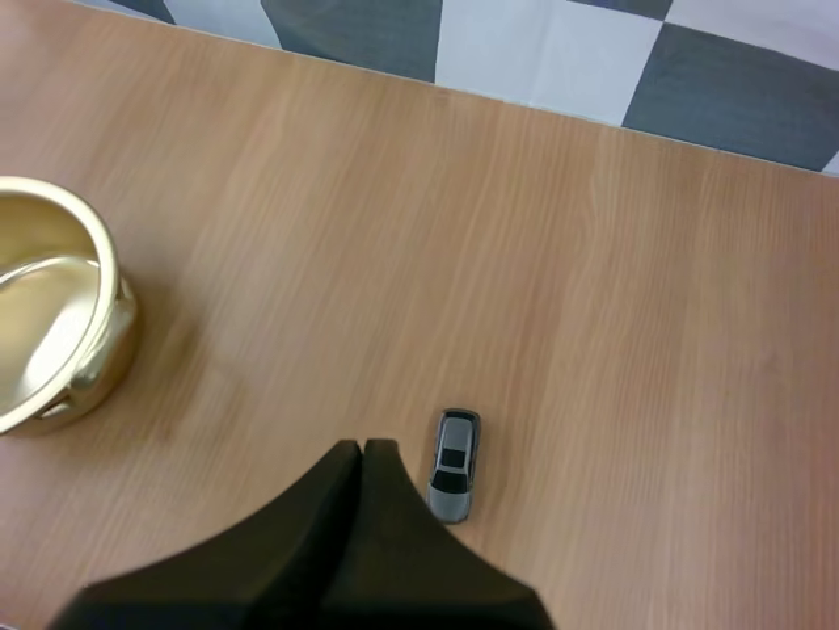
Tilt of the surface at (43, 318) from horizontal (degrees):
1°
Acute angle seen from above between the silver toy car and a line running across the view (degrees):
81°
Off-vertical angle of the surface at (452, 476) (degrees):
71°
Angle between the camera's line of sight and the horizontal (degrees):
69°
